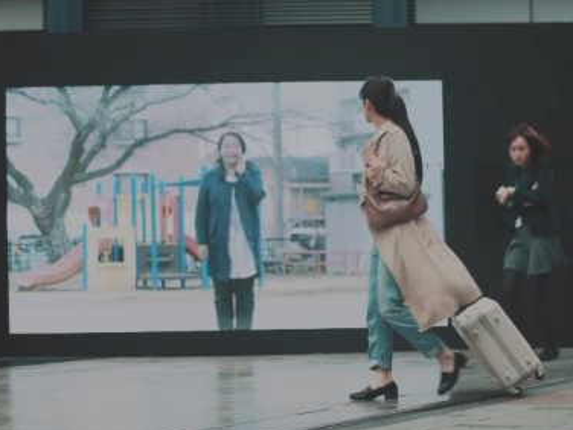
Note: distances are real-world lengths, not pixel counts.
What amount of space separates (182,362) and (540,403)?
4.57m

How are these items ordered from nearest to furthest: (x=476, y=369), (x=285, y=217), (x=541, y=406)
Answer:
1. (x=541, y=406)
2. (x=476, y=369)
3. (x=285, y=217)

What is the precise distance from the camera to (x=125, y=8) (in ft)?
45.9

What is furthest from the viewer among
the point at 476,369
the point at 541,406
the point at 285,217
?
the point at 285,217

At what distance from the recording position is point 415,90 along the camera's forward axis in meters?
13.0

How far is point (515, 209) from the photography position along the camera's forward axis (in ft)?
37.5

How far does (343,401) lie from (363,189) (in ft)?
4.12

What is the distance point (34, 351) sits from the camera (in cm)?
1309

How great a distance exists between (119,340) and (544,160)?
4.01m

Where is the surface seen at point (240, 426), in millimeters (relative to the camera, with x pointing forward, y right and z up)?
(7968, -241, -1095)

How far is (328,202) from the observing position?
12.8m

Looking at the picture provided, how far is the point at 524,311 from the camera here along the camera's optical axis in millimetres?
12751

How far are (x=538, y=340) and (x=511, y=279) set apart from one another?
155 cm

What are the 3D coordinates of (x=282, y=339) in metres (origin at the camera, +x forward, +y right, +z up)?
(12.89, -0.03, -1.04)

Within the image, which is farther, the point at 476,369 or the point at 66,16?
the point at 66,16

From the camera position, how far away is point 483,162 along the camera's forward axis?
511 inches

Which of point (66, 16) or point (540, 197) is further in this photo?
point (66, 16)

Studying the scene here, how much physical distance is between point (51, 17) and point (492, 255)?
456 cm

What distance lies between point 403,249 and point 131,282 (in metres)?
4.61

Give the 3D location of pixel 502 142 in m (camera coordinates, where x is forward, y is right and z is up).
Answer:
(13.05, 1.84, 0.62)

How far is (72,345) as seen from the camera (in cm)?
1304

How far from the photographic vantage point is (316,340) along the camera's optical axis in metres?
12.9

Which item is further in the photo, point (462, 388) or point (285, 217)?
point (285, 217)
